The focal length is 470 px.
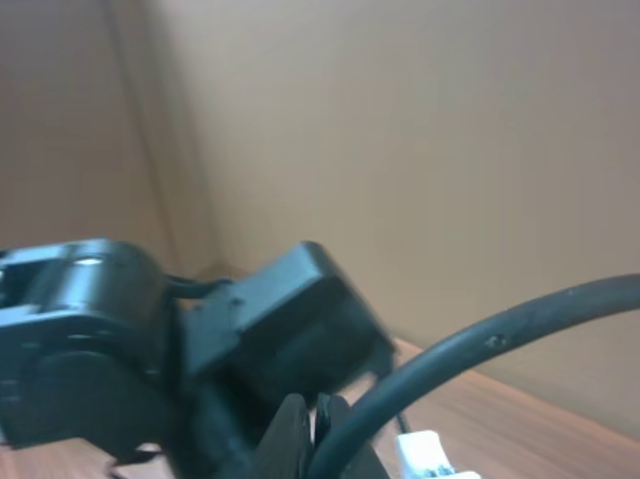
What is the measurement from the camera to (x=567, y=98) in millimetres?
518

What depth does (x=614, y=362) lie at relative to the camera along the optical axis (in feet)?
1.965

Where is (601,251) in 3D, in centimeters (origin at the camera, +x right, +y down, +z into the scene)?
(33.7, 1.5, 55.7)

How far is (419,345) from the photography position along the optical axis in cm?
82.4

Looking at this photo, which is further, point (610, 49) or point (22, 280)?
point (610, 49)

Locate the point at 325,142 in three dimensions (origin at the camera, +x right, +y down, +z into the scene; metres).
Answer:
(0.010, -0.163, 0.786)

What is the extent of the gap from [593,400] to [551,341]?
9.9 centimetres

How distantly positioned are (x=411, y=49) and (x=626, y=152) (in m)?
0.286

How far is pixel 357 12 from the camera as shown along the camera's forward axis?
0.649 m

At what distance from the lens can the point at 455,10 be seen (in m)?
0.561

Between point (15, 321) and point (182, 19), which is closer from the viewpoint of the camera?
point (15, 321)

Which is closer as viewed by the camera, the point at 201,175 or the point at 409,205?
the point at 409,205

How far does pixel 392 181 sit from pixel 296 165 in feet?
0.678

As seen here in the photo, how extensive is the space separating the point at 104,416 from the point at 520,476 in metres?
0.572

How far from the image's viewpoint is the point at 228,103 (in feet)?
3.000

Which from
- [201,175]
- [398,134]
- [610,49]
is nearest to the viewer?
[610,49]

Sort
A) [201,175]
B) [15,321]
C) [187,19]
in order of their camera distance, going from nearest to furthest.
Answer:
[15,321] < [187,19] < [201,175]

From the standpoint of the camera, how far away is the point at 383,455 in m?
0.628

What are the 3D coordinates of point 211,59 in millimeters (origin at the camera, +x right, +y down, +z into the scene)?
(-208, -345, 899)

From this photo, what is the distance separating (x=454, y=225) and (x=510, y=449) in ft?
1.027

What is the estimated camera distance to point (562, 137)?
537mm

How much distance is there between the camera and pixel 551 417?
0.657 m

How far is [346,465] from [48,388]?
0.149 meters
